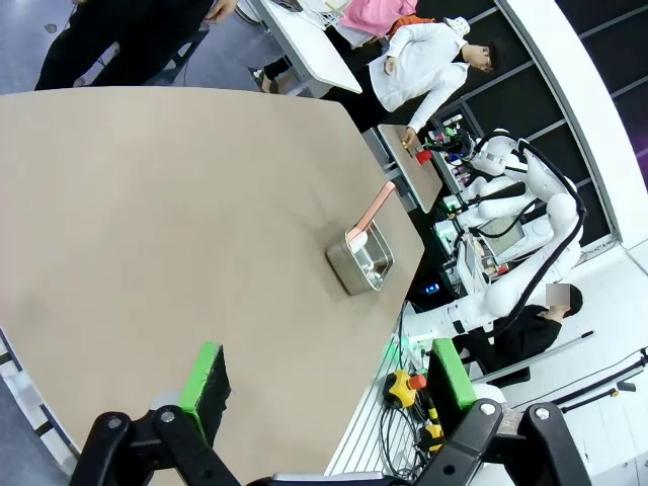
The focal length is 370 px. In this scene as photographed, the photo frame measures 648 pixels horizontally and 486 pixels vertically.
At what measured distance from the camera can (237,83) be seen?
2.584 m

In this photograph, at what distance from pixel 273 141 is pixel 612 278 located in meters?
4.533

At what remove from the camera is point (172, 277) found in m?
0.390

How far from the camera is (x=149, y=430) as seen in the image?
0.091 meters

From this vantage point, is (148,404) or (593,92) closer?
(148,404)

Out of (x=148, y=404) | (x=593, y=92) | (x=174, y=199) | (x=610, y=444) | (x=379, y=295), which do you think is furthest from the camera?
(x=593, y=92)

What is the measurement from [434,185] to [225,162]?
2.415 metres

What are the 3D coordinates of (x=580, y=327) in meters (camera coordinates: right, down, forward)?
(2.697, 0.824, 3.125)

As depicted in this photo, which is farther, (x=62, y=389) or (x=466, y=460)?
(x=62, y=389)

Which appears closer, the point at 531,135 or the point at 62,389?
the point at 62,389

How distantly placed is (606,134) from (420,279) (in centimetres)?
325.0

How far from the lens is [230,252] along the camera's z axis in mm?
483

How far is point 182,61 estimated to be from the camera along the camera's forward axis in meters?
1.789

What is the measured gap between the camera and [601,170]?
3.585 m

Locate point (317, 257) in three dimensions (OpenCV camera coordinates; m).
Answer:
(-0.010, 0.016, 0.658)

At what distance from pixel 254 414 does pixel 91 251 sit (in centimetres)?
25.6

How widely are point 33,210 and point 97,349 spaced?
5.83 inches

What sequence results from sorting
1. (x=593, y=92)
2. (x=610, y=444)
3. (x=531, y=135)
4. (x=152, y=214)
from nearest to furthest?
1. (x=152, y=214)
2. (x=610, y=444)
3. (x=593, y=92)
4. (x=531, y=135)

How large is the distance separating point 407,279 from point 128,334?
2.601ft

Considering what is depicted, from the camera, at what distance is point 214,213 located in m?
0.489

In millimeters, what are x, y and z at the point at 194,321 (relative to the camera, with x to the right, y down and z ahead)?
(-143, 81, 389)

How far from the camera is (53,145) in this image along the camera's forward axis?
31.2 centimetres

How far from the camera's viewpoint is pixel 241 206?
0.542 meters
